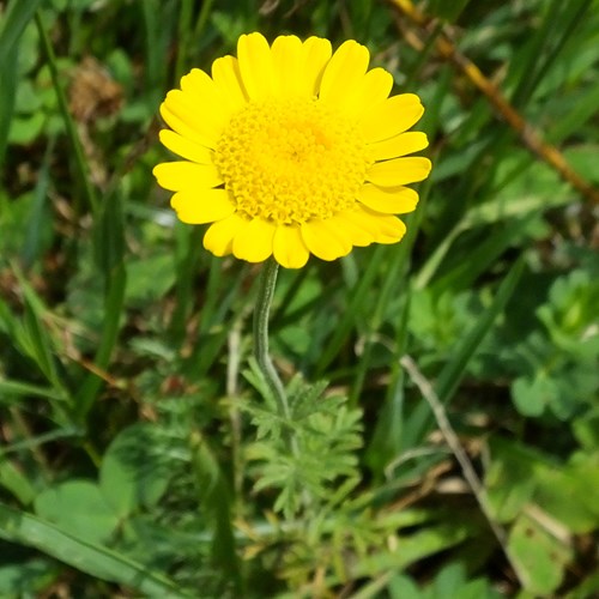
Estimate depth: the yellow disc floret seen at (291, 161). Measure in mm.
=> 190 mm
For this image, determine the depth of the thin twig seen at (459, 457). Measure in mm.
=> 254 mm
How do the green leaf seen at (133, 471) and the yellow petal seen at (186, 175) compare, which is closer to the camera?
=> the yellow petal
